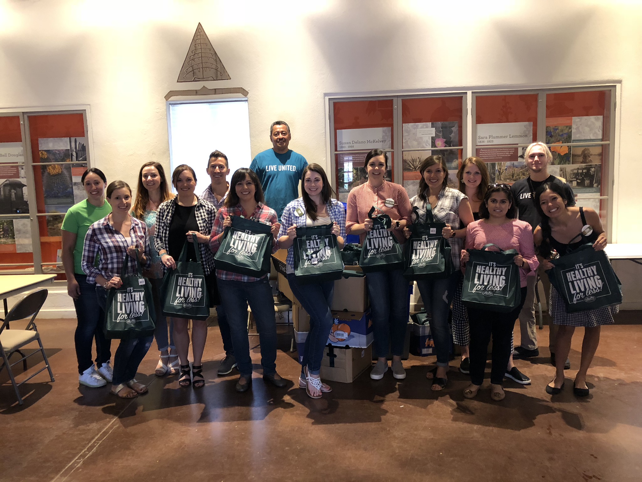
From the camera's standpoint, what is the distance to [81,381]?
373cm

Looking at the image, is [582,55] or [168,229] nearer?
[168,229]

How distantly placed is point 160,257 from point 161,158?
274 centimetres

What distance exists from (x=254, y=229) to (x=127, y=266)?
0.94m

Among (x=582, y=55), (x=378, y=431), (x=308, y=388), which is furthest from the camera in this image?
(x=582, y=55)

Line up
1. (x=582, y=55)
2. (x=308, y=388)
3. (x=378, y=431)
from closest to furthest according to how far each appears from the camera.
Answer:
(x=378, y=431)
(x=308, y=388)
(x=582, y=55)

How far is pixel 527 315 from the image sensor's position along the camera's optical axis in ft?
13.3

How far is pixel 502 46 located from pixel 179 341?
191 inches

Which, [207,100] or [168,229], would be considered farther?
[207,100]

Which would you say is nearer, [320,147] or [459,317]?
[459,317]

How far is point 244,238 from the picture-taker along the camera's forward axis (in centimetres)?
313

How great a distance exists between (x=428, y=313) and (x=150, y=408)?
218 cm

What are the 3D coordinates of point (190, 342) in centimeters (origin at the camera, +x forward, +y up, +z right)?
(507, -113, -146)

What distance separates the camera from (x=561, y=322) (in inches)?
127

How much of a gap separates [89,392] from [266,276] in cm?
171

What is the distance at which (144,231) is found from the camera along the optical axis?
3.41 meters

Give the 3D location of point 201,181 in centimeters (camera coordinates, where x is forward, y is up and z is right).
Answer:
(590, 77, -155)

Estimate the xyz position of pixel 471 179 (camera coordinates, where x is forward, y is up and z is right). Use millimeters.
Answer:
(3439, 466, 1137)

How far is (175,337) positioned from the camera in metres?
3.57

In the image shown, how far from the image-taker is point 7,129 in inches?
233

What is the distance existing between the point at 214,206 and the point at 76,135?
3.23 m

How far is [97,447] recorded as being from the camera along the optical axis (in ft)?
9.19

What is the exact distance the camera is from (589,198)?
558 centimetres
